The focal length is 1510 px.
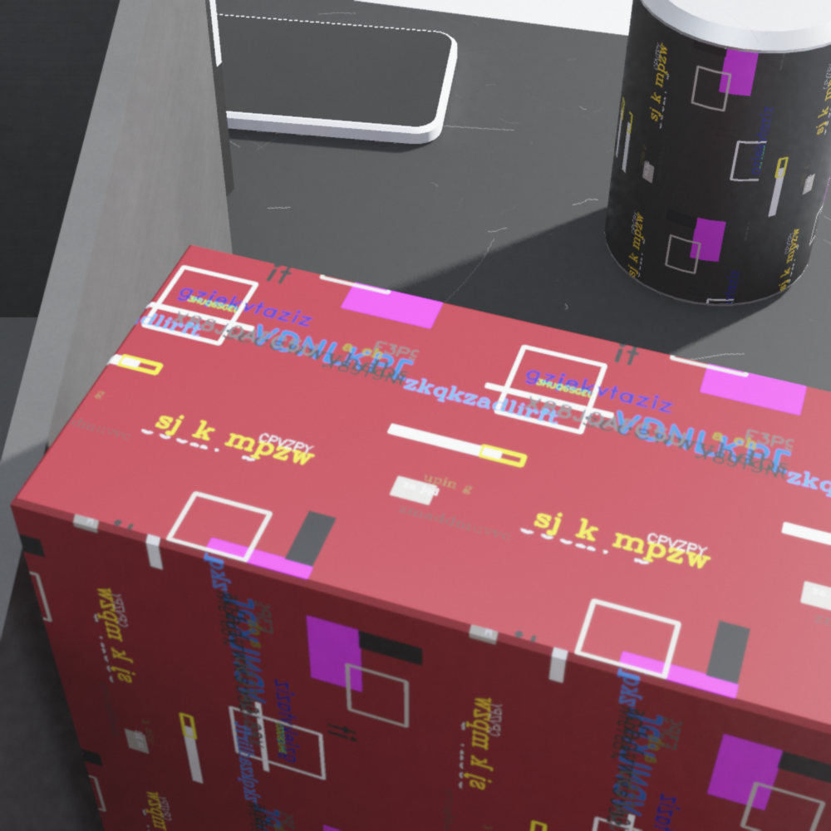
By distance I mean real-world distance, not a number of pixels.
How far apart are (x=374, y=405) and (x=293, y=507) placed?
22 mm

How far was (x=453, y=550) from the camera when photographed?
20.0 cm

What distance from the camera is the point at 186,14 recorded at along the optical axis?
0.403 metres

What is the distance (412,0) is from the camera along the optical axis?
1973 millimetres

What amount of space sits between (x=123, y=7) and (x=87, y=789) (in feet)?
0.572

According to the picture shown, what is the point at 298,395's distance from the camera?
0.723 feet

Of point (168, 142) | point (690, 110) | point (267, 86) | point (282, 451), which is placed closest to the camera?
point (282, 451)

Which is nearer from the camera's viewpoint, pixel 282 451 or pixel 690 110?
pixel 282 451

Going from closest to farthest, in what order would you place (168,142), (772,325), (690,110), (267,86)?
(168,142) < (690,110) < (772,325) < (267,86)

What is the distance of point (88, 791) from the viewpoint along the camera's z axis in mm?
285

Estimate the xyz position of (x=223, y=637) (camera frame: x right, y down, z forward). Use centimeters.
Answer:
(-2.7, 3.1, 21.2)

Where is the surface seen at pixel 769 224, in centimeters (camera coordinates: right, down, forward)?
(11.7, -6.3, 49.9)

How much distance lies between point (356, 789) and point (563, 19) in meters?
1.814

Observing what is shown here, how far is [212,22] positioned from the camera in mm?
518

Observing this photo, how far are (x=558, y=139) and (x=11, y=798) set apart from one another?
42.0 cm

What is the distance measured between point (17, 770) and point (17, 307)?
1.004 feet

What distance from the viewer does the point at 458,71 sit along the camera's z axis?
629 millimetres

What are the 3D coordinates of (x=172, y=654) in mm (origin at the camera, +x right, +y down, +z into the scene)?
(-35, 35, 220)

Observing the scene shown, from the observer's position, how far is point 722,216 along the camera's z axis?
0.495 m

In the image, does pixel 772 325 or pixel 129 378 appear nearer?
pixel 129 378

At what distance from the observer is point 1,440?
18.87 inches

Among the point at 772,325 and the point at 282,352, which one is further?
the point at 772,325

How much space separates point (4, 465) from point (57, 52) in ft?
0.755
